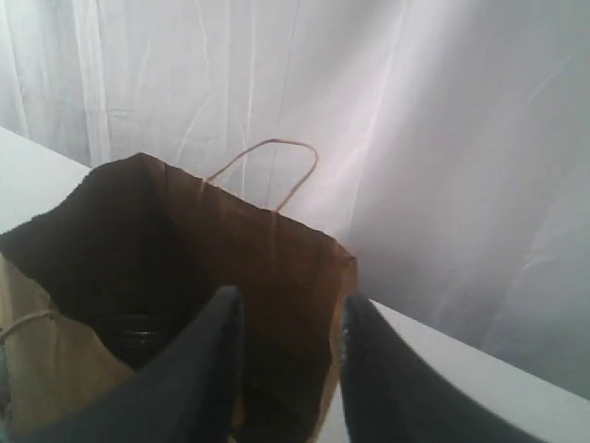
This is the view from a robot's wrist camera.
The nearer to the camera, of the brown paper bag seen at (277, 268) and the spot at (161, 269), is the brown paper bag seen at (277, 268).
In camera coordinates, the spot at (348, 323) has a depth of 10.3 cm.
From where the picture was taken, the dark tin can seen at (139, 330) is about 37.6 cm away.
